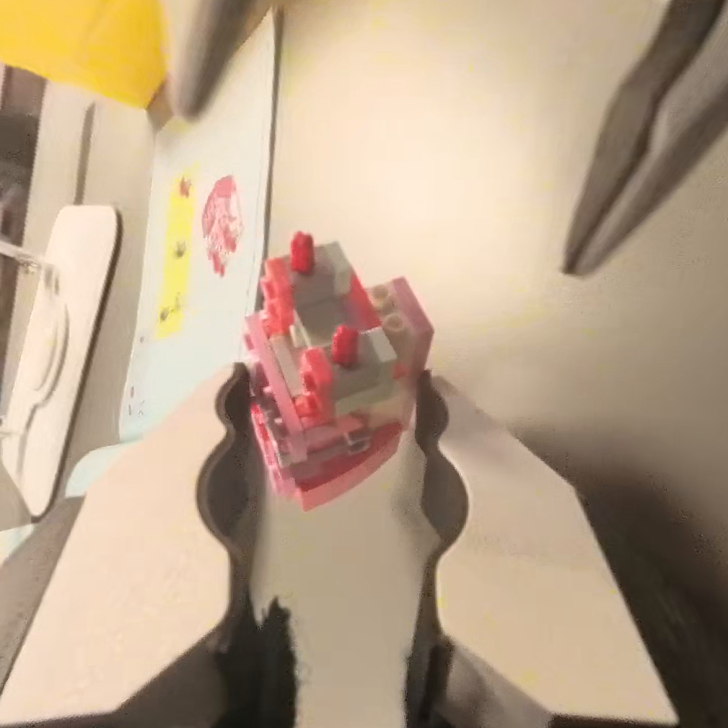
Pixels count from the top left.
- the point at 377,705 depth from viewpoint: 16.0cm
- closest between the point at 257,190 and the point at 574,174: The point at 574,174
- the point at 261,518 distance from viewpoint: 21.9cm
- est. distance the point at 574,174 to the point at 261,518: 15.5cm
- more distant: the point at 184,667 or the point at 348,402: The point at 348,402
